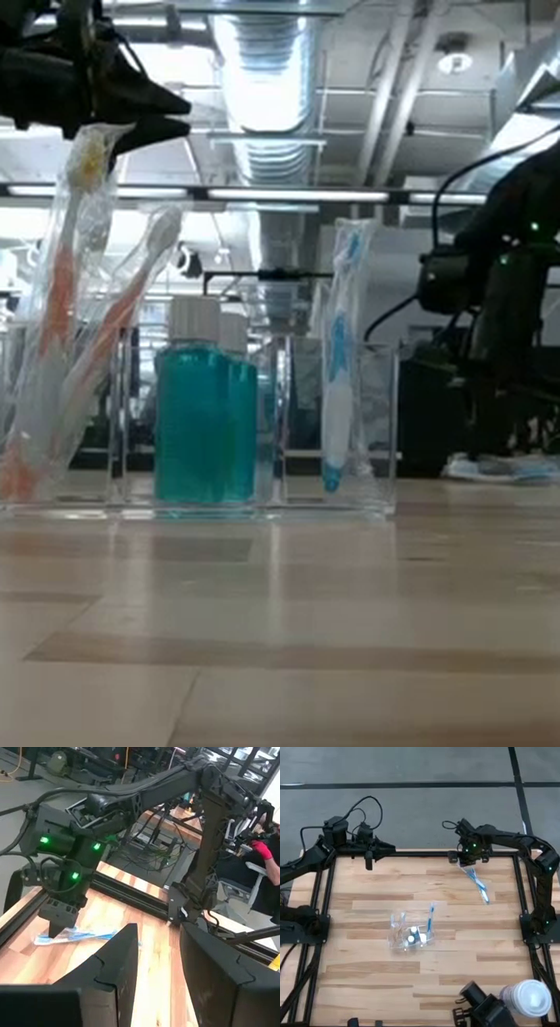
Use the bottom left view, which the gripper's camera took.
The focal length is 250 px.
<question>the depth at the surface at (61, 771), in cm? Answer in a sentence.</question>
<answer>The estimated depth of the surface at (61, 771) from the camera is 471.9 centimetres.</answer>
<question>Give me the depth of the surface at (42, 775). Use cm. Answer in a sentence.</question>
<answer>Seen from the camera, the surface at (42, 775) lies at a depth of 469.0 centimetres.</answer>
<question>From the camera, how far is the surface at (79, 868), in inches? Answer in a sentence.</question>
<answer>The surface at (79, 868) is at a depth of 15.9 inches.</answer>
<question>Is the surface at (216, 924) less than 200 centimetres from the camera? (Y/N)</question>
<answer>Y</answer>
